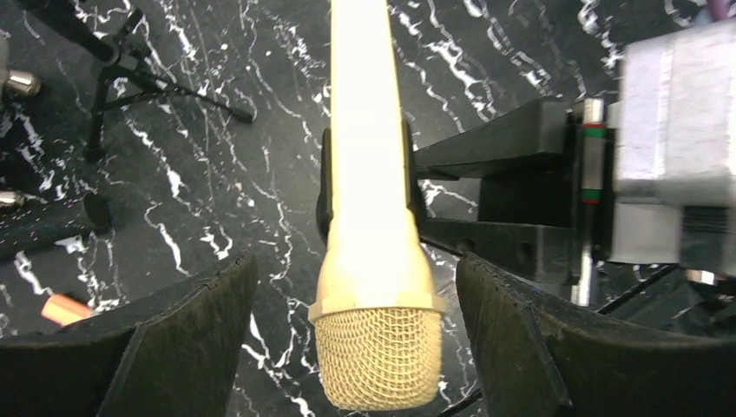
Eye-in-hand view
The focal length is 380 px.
Prompt: Depth to the spot at <292, 323>, please. Report lengths in inches.
Response: Close to 15.0 inches.

Prompt: Find the distance between the spot at <442, 21> and the camera. Report lengths in inches.
Response: It's roughly 15.9 inches from the lens.

Prompt: Can you tell if the spot at <355, 228> is closer to the camera than the spot at <244, 184>?
Response: yes

